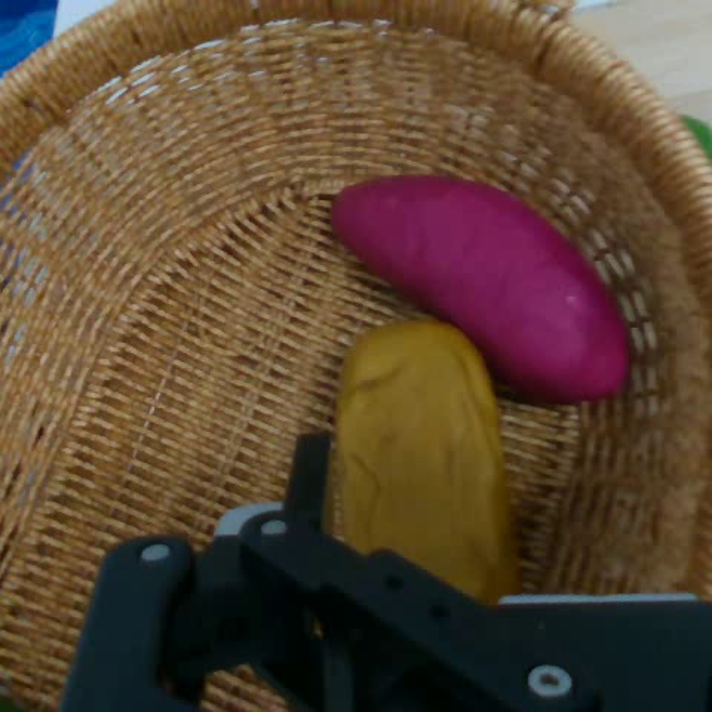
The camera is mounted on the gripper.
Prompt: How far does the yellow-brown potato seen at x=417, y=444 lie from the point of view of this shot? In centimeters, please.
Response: I'd estimate 24.4 cm.

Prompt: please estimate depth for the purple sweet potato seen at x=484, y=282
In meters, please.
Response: It's about 0.263 m away.

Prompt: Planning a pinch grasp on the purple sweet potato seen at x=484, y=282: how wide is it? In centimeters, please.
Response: About 4.2 cm across.

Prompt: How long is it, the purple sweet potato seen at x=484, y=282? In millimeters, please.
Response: Around 104 mm, longest side.

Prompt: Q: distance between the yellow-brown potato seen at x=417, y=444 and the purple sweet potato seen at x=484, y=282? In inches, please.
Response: My estimate is 2.1 in.

